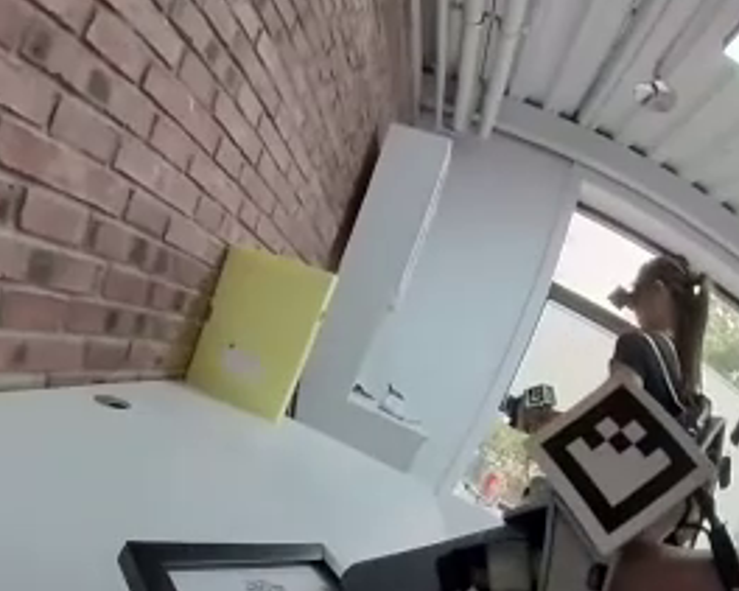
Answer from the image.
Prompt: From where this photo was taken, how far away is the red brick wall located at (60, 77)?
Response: about 0.39 metres

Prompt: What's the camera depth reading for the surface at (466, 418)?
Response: about 2.88 metres

